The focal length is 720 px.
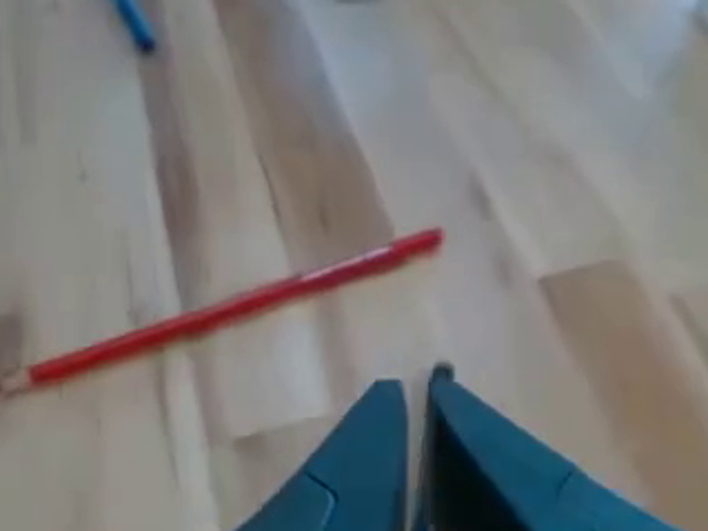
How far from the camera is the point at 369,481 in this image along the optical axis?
0.072 meters

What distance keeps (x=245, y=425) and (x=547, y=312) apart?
115 millimetres

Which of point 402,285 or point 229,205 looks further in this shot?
point 229,205

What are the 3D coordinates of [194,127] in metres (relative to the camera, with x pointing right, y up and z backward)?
(-0.072, 0.062, -0.324)

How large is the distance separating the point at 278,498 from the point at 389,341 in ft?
0.620

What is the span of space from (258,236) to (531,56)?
0.165 meters

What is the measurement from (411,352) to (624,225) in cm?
10.4

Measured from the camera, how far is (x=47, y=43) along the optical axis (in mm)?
362

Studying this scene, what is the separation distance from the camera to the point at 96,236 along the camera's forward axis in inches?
11.31

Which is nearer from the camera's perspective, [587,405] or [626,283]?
[587,405]

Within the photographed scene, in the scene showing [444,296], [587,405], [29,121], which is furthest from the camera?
[29,121]

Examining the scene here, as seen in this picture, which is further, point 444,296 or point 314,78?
point 314,78

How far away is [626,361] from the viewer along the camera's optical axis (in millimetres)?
250

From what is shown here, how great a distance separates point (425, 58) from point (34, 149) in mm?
184

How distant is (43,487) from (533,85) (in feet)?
0.864

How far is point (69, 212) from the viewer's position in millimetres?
296

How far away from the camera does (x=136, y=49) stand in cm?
35.8

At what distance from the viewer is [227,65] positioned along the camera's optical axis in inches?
13.76

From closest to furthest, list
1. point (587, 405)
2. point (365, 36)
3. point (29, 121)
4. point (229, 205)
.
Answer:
1. point (587, 405)
2. point (229, 205)
3. point (29, 121)
4. point (365, 36)

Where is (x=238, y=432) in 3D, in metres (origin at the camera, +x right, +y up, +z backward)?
(-0.038, -0.055, -0.236)

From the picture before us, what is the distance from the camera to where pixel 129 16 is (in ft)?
1.214

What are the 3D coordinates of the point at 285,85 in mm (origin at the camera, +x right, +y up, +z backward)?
(-32, 84, -340)

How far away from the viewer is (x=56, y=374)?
0.815ft
